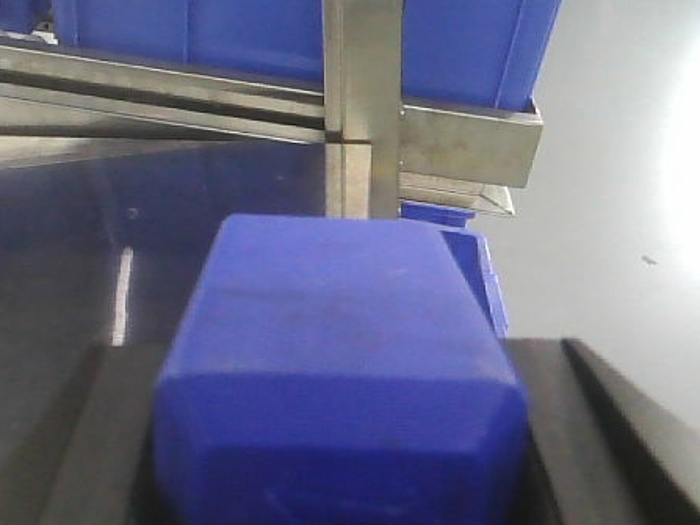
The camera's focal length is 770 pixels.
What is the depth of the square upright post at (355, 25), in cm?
62.2
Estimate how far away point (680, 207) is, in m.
1.915
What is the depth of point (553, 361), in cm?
10.2
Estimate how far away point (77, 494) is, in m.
0.078
